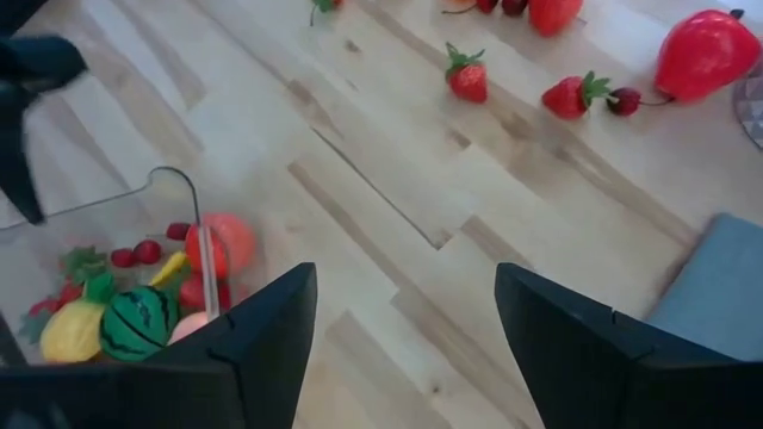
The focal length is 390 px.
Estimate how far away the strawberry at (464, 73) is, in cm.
33.0
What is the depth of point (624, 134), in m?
0.31
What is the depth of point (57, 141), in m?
0.43
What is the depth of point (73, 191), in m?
0.41
